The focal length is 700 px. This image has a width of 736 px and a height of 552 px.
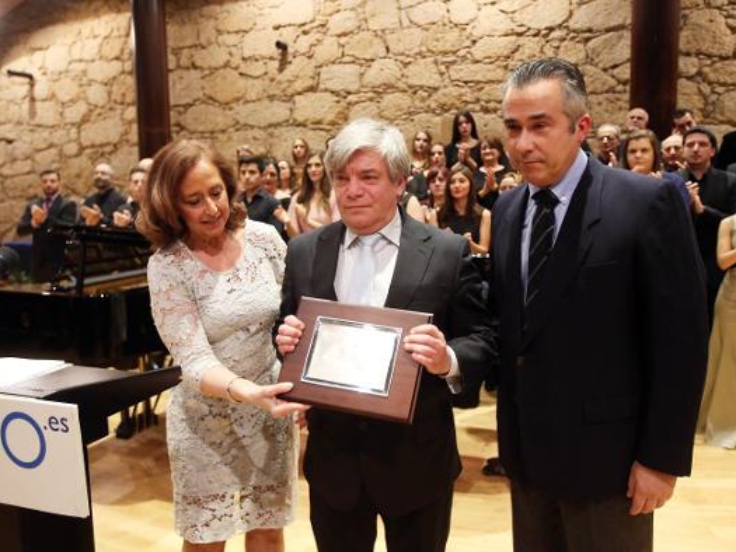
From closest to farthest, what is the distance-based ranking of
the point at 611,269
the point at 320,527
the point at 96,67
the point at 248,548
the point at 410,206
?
the point at 611,269 → the point at 320,527 → the point at 248,548 → the point at 410,206 → the point at 96,67

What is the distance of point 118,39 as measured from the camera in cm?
963

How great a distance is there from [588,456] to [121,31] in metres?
9.66

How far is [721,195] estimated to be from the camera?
4.49 m

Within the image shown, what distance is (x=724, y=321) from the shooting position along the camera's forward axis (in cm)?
404

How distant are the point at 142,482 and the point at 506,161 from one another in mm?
3978

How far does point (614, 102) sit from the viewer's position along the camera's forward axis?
698 cm

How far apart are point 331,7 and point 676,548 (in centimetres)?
711

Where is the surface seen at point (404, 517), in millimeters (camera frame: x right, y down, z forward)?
(87, 577, 1680)

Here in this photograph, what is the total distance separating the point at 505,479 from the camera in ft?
11.8

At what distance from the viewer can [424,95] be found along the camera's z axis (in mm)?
7890

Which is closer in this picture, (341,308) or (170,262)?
(341,308)

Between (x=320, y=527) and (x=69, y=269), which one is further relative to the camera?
(x=69, y=269)

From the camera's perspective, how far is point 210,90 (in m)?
9.23

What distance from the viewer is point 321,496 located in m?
1.69

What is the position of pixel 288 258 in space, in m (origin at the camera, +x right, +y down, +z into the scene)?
(-0.20, -0.04, 1.77)

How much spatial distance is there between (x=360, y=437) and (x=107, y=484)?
2.54 meters

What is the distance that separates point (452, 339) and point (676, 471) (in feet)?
1.78

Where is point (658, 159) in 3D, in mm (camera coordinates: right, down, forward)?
(1675, -676, 4042)

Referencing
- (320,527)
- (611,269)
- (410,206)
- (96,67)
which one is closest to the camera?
(611,269)

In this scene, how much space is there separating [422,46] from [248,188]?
336cm

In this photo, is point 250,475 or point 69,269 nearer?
point 250,475

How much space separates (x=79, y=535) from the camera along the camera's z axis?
1602 mm
